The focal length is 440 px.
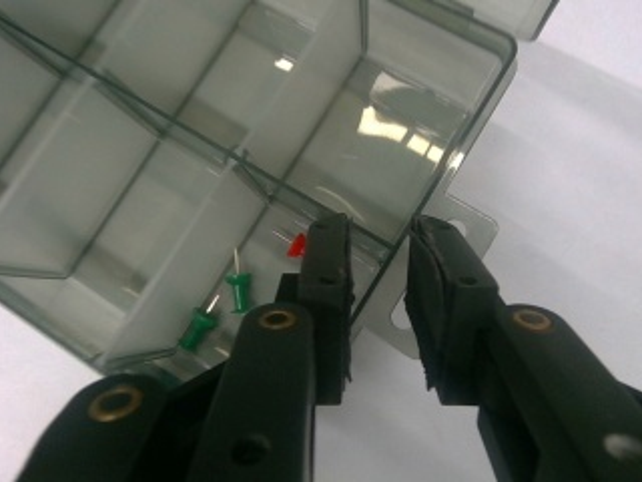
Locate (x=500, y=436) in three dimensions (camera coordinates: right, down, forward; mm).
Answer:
(26, 28, 62)

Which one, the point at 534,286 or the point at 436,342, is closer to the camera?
the point at 436,342

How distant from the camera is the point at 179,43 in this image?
0.482 feet

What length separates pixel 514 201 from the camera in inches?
5.74

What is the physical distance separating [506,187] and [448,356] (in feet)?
0.307

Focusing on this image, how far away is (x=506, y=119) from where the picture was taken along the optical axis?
15.0 cm

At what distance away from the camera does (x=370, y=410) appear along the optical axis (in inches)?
5.58

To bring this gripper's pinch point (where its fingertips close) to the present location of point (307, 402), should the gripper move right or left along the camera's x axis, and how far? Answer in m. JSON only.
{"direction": "left", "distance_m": 0.016}

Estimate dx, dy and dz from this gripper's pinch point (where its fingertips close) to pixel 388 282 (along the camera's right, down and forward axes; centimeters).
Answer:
(0.3, 0.4, 0.0)

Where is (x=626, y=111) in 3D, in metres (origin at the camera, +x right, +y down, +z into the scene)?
(0.107, -0.045, 0.146)

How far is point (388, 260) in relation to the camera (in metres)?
0.098

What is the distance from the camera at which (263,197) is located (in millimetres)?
149

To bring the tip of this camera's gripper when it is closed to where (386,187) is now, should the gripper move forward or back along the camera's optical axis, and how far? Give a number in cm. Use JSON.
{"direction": "forward", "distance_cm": 3.9}

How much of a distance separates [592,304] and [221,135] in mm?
140

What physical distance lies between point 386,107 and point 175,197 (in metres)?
0.082

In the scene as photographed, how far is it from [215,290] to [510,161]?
0.365 feet

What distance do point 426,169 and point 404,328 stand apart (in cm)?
6.3

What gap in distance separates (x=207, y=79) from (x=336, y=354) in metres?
0.128

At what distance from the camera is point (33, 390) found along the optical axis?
15.7cm

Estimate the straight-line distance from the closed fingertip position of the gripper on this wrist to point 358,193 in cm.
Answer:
4.6

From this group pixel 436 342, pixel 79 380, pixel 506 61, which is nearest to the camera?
pixel 436 342

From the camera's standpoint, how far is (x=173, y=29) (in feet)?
0.464

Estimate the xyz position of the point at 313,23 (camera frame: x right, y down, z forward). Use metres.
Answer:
(-0.002, -0.081, 0.163)

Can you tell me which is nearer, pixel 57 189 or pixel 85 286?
pixel 57 189

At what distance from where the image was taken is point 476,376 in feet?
0.236

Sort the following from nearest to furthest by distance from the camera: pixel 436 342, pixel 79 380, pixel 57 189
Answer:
pixel 436 342 → pixel 57 189 → pixel 79 380

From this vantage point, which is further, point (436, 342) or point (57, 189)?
point (57, 189)
